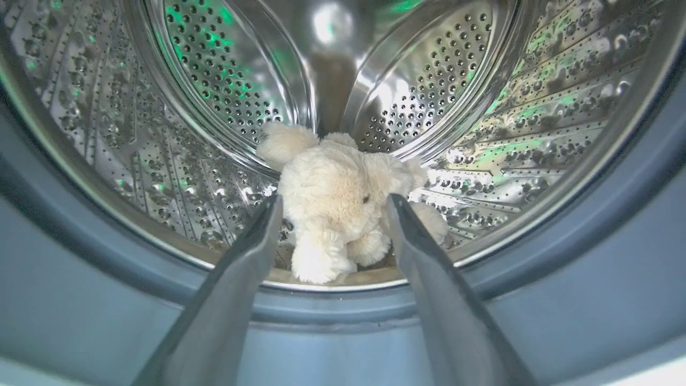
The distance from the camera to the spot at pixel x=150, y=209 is 179 mm.
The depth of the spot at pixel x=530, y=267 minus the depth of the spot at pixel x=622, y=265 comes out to 38 mm.
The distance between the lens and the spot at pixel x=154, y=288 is 153 mm.
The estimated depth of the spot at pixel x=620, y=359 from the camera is 104 mm.
